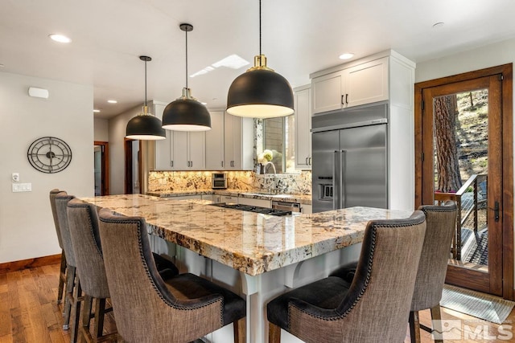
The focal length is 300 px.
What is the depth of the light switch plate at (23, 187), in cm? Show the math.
Edges: (12, 187), (31, 187)
True size ≈ 27.1 cm
Size in pixels = 31 − 12 = 19 px
Depth = focal length × true size ÷ size in pixels = 300 × 27.1 ÷ 19 = 427.9 cm
